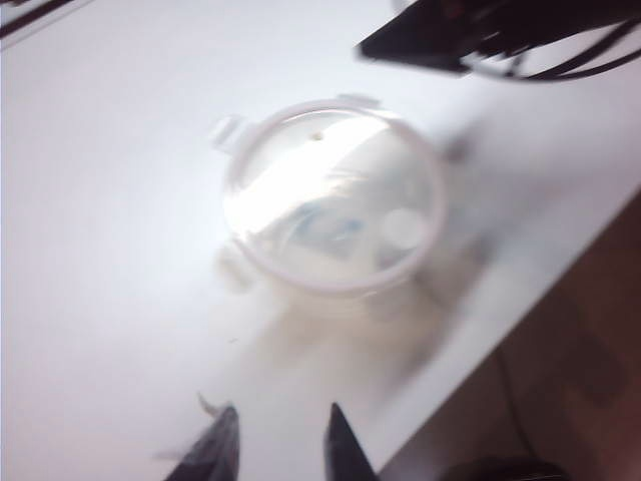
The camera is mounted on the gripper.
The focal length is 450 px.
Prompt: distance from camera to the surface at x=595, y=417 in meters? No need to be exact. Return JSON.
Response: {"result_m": 1.02}

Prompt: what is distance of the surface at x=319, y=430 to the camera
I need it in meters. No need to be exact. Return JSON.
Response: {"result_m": 0.33}

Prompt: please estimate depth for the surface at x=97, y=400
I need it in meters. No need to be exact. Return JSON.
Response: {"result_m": 0.34}

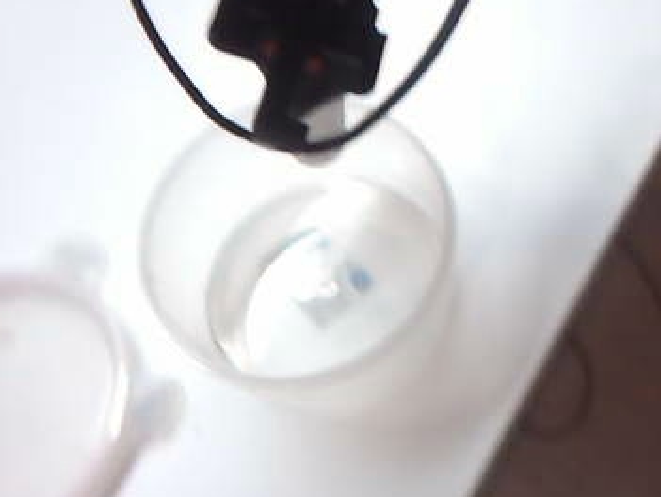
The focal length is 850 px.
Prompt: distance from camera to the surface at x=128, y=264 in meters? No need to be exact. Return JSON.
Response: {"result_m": 0.52}

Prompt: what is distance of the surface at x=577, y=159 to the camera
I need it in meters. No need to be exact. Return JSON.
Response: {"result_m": 0.48}

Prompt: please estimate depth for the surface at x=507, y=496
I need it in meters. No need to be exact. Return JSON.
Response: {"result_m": 1.13}

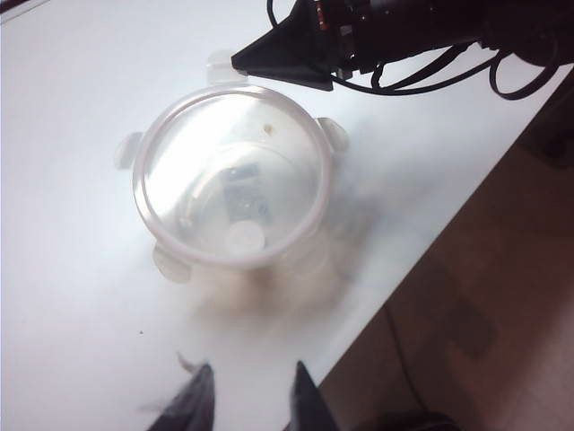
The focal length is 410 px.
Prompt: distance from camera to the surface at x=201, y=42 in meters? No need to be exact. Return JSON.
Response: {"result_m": 0.51}

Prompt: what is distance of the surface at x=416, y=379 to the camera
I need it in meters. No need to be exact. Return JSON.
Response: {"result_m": 1.06}

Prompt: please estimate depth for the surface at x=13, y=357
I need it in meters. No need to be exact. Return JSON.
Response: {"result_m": 0.33}

